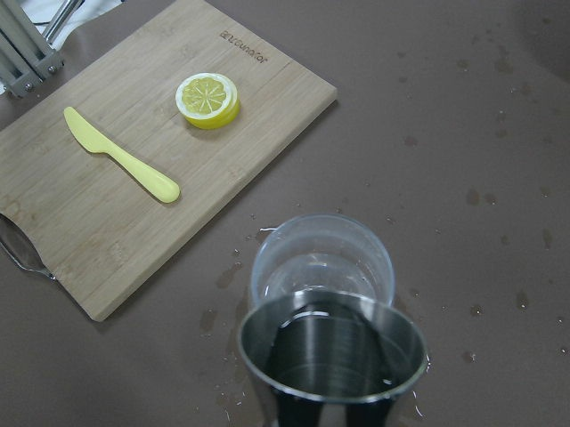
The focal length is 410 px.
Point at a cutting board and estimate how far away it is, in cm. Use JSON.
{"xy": [100, 231], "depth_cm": 38.9}
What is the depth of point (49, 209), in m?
0.401
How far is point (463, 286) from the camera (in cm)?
36.9
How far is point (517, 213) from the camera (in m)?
0.393
